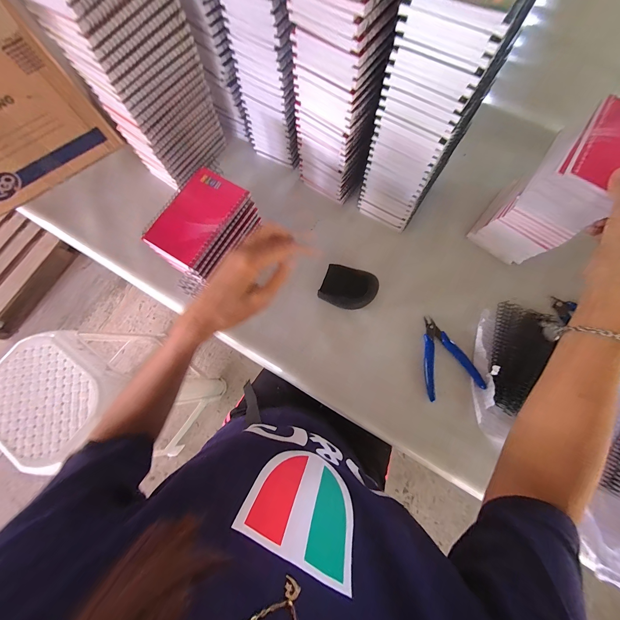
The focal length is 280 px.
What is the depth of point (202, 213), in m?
0.362
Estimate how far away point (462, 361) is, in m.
0.417
